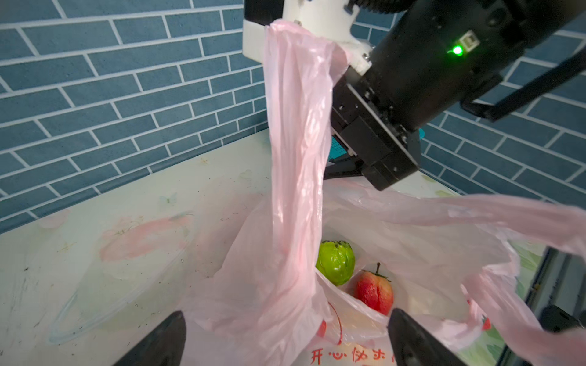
Which is nearer to the camera, would you say: the spot at pixel <67, 317> or the spot at pixel <479, 25>? spot at pixel <479, 25>
Distance from camera to the spot at pixel <211, 50> minus distance to the spot at pixel <378, 281>: what is it (centimetres)? Just the number. 17.4
depth from camera for the spot at pixel <529, 135>
Report lengths in centimetres. Just the number. 44.3
Range to the spot at pixel <101, 155> (centimetres)? Just the number. 48.0
Please report the distance between the lens and the spot at pixel <55, 181>. Report lengths in centimetres. Just the number. 45.5
Estimate how far the spot at pixel <378, 281> lies from the spot at pixel <55, 181> in the physical scene. Report lengths in centimetres. Just the number. 68.8
How much distance lies between the spot at pixel <529, 135> and the spot at pixel <101, 155>, point to point (centimetres)? Just the number. 95.8
